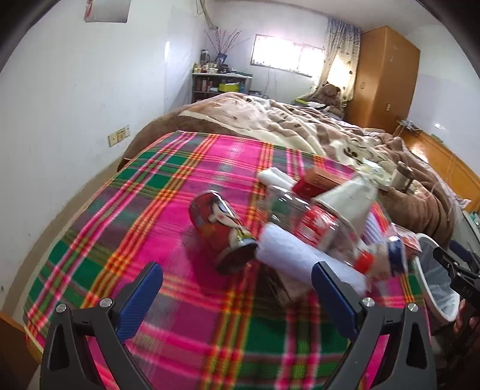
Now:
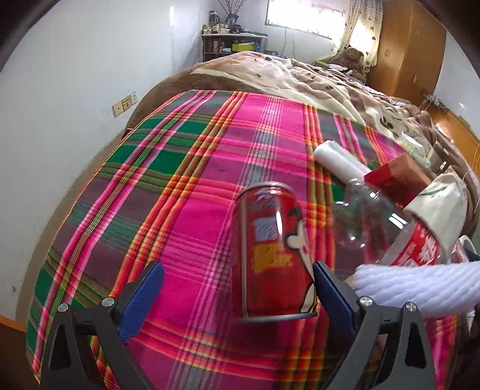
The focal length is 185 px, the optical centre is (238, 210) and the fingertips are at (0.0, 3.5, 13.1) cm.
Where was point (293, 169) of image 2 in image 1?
[241, 186]
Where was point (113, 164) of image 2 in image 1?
[121, 180]
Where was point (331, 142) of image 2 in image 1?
[273, 168]
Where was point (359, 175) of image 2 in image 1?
[288, 187]
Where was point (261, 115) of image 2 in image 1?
[226, 152]
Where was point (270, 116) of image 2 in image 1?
[233, 153]
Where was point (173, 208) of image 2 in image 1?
[161, 207]
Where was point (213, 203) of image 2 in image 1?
[186, 205]
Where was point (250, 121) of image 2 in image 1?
[217, 156]
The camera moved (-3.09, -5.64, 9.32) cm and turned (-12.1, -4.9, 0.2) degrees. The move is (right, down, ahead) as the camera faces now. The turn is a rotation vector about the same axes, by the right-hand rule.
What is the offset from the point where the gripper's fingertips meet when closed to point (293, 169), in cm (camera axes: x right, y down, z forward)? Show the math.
Same point in image 1: (241, 186)
Lens distortion: small
With the camera's turn undone = (241, 186) rotated by (12.1, 4.9, -0.2) degrees = (257, 144)
Disparity in x = 257 - 293 = -36 px
Pixels from centre = 257 - 238 = 19 px
Depth = (focal length * move right - pixels from centre * move ahead) / disparity = (185 * (-3.09) - 19 * 9.32) / (-36) = (-571.65 - 177.08) / (-36) = -748.73 / (-36) = 20.8 cm
Right of the camera: about 6.6 cm
Down from the camera: about -4.9 cm
Offset = (right, down, depth) - fingertips = (6.6, -4.9, 20.8) - (0.0, 3.5, 13.1) = (6.6, -8.4, 7.7) cm
Between the fingers? no
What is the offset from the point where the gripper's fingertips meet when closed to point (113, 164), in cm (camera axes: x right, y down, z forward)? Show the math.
Same point in image 1: (121, 180)
Lens distortion: too large to triangulate
Depth by eye: about 19.1 cm
Right of the camera: about -15.8 cm
Down from the camera: about -5.9 cm
Offset = (right, down, depth) - fingertips = (-15.8, -5.9, 19.1) - (0.0, 3.5, 13.1) = (-15.8, -9.4, 6.0) cm
Between the fingers? no
